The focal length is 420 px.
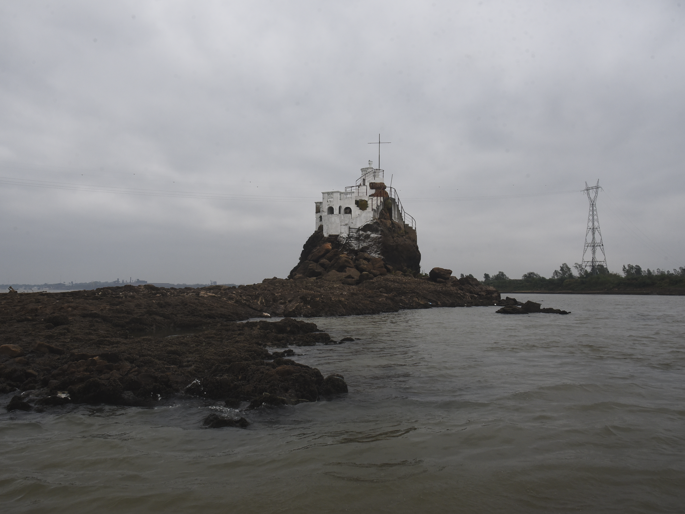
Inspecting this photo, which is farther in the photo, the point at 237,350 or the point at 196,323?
the point at 196,323

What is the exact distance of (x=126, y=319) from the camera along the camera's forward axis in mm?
17523

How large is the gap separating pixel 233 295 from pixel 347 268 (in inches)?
637

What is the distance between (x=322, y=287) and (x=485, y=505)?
101 feet

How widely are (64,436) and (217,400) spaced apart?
2.40 meters

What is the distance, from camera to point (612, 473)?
4.42 m

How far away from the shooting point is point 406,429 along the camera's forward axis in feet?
19.3

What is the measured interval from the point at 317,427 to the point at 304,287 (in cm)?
2750

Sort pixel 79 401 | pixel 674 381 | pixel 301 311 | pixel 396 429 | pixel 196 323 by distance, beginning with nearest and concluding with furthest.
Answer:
pixel 396 429 < pixel 79 401 < pixel 674 381 < pixel 196 323 < pixel 301 311

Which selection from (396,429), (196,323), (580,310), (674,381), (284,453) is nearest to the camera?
(284,453)

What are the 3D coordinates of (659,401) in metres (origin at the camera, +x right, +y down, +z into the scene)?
(5.55, 2.54, 7.25)

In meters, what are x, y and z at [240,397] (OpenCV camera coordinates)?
(-1.81, 2.51, 7.49)

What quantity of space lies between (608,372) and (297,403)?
24.7 feet

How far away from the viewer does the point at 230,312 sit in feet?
80.9

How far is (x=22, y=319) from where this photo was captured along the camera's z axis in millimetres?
14525

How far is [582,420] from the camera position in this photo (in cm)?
625

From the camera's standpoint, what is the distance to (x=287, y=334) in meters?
16.5

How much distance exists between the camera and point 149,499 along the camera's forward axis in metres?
3.91

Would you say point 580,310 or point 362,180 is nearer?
point 580,310

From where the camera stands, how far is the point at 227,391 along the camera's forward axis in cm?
773

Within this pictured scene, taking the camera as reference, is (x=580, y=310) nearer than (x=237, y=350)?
No

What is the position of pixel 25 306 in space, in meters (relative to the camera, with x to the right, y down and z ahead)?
(-12.69, 1.99, 16.98)

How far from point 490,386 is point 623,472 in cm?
404
